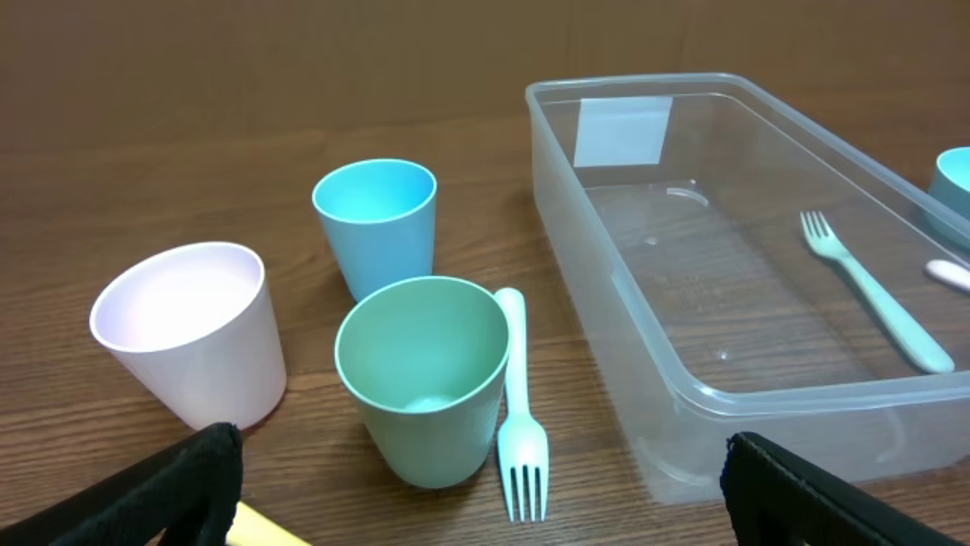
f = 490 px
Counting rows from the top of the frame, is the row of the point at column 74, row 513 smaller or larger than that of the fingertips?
The row number is larger for the point at column 74, row 513.
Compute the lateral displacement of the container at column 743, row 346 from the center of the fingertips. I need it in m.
0.164 m to the right, approximately.
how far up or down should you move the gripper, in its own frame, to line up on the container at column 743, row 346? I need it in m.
The gripper should go 0.106 m down.
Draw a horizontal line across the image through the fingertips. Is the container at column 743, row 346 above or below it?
In the image, the container at column 743, row 346 is above the fingertips.
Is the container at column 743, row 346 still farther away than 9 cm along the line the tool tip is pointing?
yes
